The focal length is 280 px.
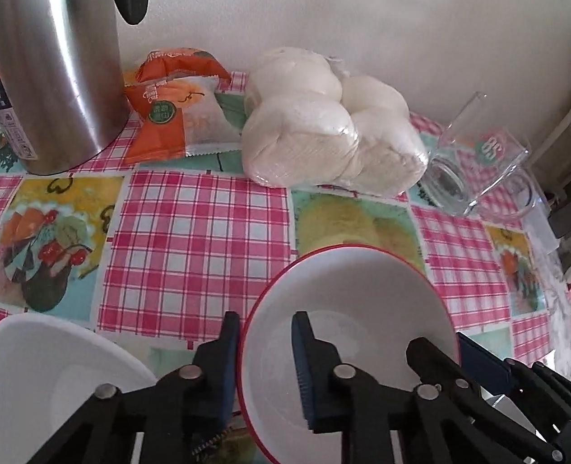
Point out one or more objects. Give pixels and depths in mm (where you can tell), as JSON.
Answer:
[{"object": "counter", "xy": [200, 227], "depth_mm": 181}, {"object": "red-rimmed bowl", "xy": [349, 336], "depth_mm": 155}, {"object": "plain white bowl", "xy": [38, 380]}]

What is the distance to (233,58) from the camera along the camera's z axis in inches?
12.08

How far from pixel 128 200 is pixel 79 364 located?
0.120 m

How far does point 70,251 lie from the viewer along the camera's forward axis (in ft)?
0.489

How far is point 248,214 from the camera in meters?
0.194

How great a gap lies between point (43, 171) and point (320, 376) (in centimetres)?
25.6

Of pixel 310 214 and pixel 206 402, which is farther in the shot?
pixel 310 214

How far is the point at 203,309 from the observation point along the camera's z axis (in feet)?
0.513

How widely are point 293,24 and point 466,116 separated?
0.227 metres

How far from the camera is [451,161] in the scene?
233 mm

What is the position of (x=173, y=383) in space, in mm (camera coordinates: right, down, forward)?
(-32, 43, 66)

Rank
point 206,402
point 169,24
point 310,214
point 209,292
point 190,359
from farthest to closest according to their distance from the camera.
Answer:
1. point 169,24
2. point 310,214
3. point 209,292
4. point 190,359
5. point 206,402

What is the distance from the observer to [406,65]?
1.059 ft

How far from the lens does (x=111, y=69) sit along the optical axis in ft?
0.537

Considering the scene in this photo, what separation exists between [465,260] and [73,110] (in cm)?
36.4

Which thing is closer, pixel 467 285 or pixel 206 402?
pixel 206 402

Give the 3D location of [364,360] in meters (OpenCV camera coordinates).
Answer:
(0.049, 0.076, 0.150)

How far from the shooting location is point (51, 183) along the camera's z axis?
169 millimetres
